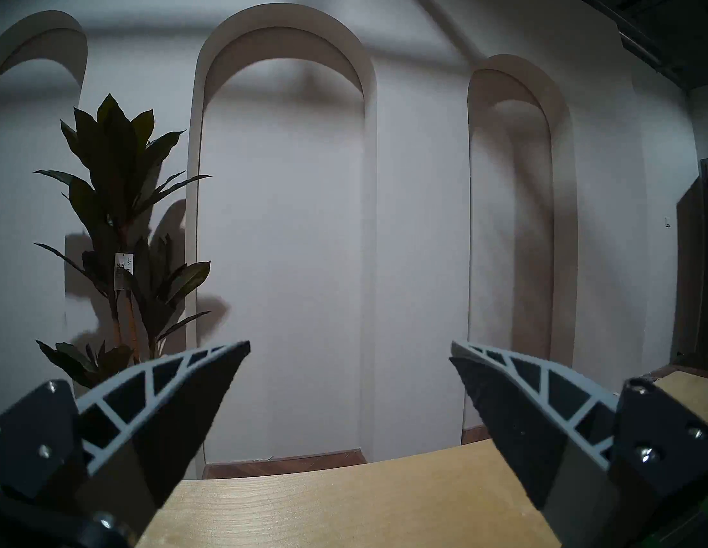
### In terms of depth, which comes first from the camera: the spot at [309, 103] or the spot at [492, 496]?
Pretty sure it's the spot at [492, 496].

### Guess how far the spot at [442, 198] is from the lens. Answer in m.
The depth is 1.48 meters.

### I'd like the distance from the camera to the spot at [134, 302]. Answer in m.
1.08 meters.

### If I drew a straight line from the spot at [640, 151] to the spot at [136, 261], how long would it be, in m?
Best guess: 3.20 meters.

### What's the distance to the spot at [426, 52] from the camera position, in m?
That's 1.43 meters.

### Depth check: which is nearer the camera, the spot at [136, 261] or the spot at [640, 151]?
The spot at [136, 261] sits closer.

